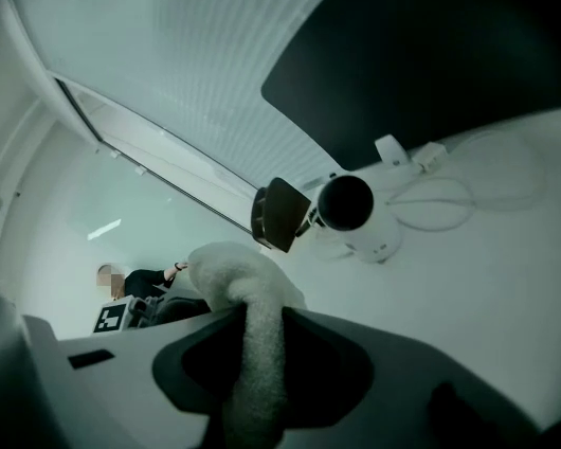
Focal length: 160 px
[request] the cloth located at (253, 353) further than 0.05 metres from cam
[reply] Yep
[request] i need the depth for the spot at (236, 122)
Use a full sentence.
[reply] In this image, the depth of the spot at (236, 122) is roughly 0.380 metres.
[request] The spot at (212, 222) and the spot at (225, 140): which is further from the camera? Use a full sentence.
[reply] Of the spot at (212, 222) and the spot at (225, 140), the more remote from the camera is the spot at (212, 222).
